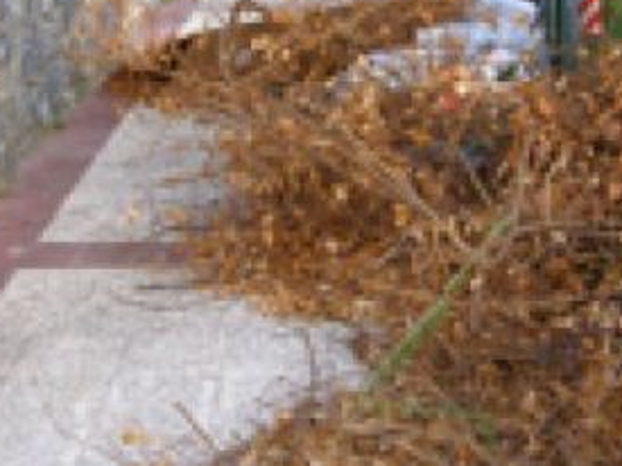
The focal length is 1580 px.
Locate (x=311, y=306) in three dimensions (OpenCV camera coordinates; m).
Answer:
(0.00, 0.27, 5.73)

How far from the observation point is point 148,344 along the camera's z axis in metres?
5.45

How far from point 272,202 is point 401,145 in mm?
572

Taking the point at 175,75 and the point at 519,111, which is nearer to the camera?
the point at 519,111

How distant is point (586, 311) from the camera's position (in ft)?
16.2

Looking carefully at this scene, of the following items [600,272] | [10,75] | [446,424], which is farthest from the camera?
[10,75]

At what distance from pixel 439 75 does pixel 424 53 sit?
547 millimetres

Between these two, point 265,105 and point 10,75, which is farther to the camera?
point 10,75

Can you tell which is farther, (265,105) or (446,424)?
(265,105)

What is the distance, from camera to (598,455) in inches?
169

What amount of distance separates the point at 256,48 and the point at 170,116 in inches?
43.6

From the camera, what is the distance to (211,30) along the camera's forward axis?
7.81 m

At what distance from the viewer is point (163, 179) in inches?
290

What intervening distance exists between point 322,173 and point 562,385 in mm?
1795

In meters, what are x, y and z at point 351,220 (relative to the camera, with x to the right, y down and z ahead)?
(0.16, -0.05, 6.07)

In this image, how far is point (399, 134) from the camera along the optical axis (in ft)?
19.6

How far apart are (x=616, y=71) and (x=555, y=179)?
1.44ft

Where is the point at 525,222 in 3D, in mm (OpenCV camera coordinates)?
(714, -34, 5242)

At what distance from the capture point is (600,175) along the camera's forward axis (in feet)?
17.3

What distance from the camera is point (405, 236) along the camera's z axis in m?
5.60

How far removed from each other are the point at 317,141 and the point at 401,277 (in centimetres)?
59

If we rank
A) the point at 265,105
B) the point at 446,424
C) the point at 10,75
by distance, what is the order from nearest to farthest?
the point at 446,424, the point at 265,105, the point at 10,75

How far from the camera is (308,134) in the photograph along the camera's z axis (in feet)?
19.4
